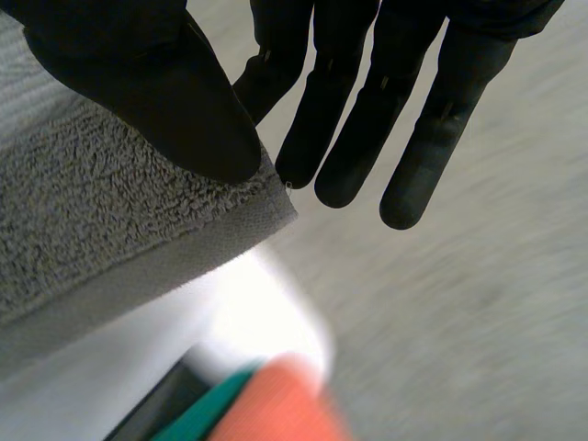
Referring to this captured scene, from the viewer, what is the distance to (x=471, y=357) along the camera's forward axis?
60.9 cm

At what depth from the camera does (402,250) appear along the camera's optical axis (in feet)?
1.910

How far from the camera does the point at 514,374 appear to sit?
599 mm

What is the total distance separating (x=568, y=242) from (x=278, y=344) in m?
0.438

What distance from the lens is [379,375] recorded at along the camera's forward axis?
26.31 inches

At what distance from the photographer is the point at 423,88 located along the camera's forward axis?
0.501 metres

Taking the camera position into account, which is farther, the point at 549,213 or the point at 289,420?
the point at 549,213

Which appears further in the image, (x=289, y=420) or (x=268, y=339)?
(x=268, y=339)

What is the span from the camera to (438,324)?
23.87 inches

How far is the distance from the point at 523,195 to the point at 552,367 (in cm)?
29.6

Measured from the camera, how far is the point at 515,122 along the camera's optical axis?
0.485 metres

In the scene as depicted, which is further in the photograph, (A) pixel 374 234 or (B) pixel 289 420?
(A) pixel 374 234

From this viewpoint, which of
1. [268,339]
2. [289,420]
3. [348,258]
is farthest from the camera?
[348,258]

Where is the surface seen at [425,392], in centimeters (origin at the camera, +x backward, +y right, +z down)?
(-65.4, 24.6, 31.9)

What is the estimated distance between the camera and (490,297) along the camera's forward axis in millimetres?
569

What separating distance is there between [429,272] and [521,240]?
0.139 metres

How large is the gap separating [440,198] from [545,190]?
13.8cm

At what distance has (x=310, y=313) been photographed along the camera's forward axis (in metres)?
0.616

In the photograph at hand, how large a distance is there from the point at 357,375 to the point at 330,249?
260mm

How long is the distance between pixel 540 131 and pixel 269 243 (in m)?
0.436

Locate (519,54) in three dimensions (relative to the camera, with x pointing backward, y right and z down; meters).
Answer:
(-0.461, 0.294, -0.210)

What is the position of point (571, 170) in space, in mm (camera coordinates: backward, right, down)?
(-486, 380, -64)

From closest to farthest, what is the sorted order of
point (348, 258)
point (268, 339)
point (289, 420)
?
point (289, 420) < point (268, 339) < point (348, 258)
